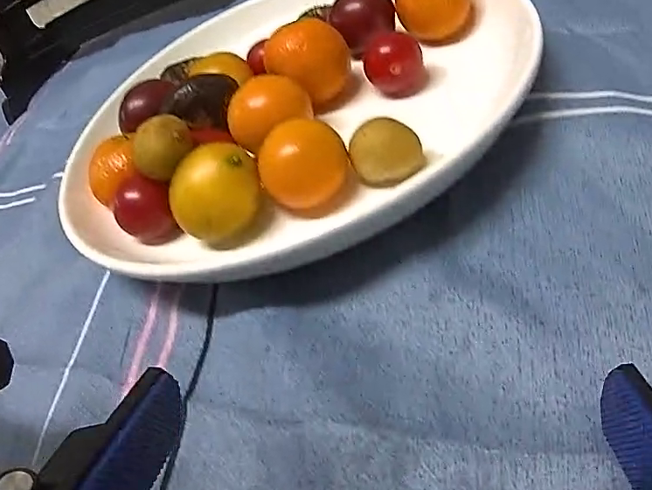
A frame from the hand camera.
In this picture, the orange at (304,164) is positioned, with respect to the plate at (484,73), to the left.
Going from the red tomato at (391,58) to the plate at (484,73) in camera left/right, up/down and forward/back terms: 4.3 cm right, 0.8 cm down and 0.3 cm back.
